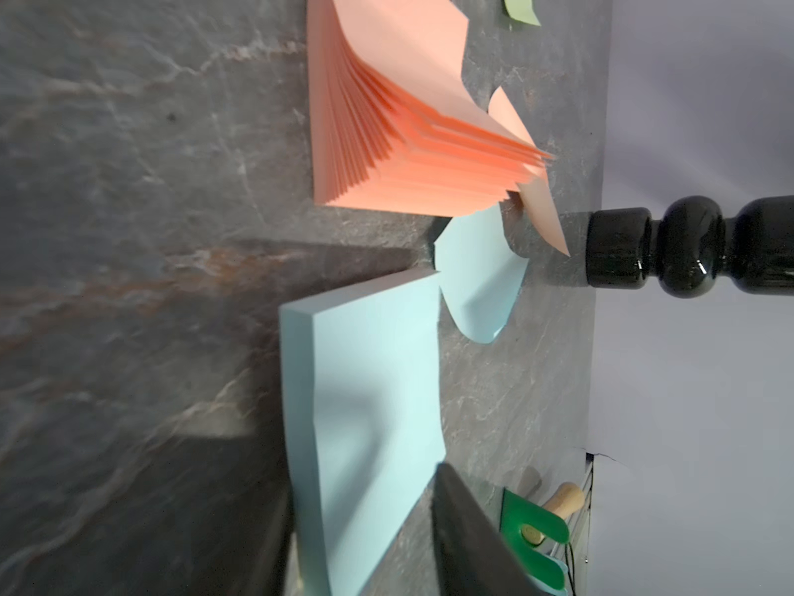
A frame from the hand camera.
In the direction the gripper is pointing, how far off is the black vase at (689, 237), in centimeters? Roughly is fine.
Counting only the direction the gripper points, the black vase at (689, 237) is ahead of the jaw tips by 26cm.
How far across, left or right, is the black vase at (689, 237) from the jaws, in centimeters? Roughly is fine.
In the left-right direction, the black vase at (689, 237) is displaced from the claw by 34cm to the right.
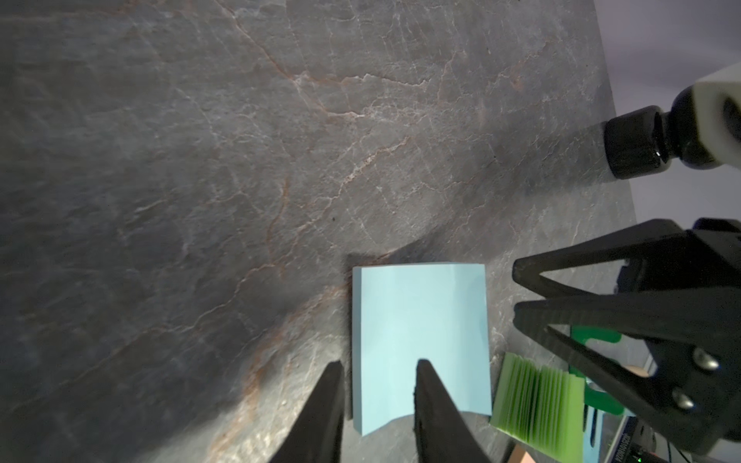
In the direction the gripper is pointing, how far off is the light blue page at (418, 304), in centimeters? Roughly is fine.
Counting only the direction the gripper points, the light blue page at (418, 304) is ahead of the jaw tips by 5cm.
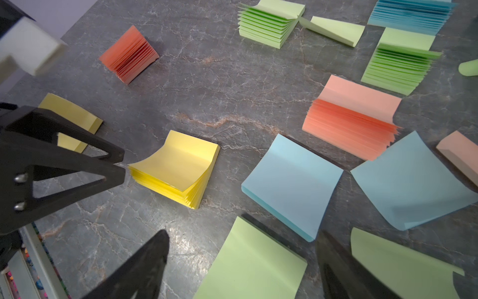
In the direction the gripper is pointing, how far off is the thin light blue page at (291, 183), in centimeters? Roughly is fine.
Counting only the direction the gripper points, the thin light blue page at (291, 183) is ahead of the jaw tips by 8cm.
